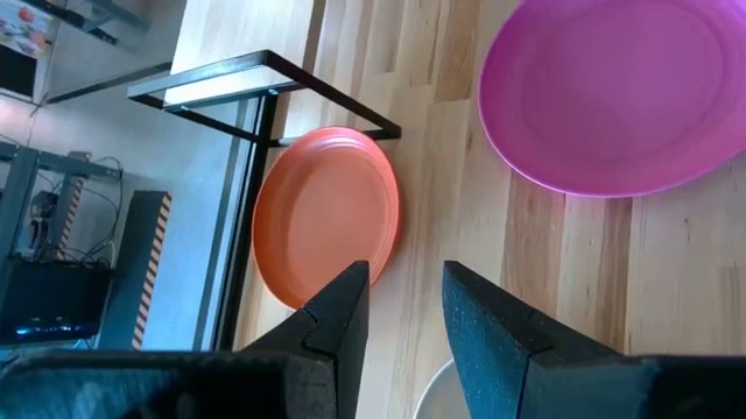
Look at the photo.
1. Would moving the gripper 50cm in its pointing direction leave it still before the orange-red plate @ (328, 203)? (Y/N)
N
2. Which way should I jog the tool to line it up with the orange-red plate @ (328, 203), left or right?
Left, as far as I can tell.
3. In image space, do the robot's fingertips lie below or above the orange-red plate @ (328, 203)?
The robot's fingertips appear below the orange-red plate @ (328, 203) in the picture.
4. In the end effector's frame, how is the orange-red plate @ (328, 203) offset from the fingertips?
It's 6.4cm to the left, 8.0cm down and 30.7cm forward.
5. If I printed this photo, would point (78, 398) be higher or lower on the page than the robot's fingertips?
Point (78, 398) is lower in the photo.
